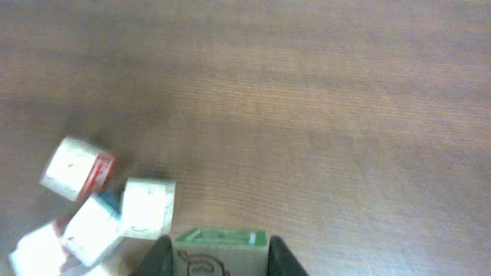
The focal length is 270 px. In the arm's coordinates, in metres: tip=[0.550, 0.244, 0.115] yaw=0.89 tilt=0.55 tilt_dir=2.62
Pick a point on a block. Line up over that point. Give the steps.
Block: pixel (219, 256)
Going straight down, the gripper lands at: (218, 251)
Error right in the picture ≈ 0.002 m
Error up in the picture ≈ 0.003 m
Picture right, in the arm's axes = (cos(yaw), sin(yaw)) = (cos(0.89), sin(0.89)) = (0.629, 0.777)
Picture up, in the arm's axes = (-sin(yaw), cos(yaw)) = (-0.777, 0.629)
Move = error right × picture right + error up × picture up = 0.002 × (0.629, 0.777) + 0.003 × (-0.777, 0.629) = (-0.001, 0.003) m
Goal = tip + move = (0.550, 0.244) + (-0.001, 0.003) = (0.549, 0.247) m
Distance to move = √((-0.001)² + 0.003²) = 0.003 m
Lined up before moving (within 0.02 m)? 0.003 < 0.02, so yes
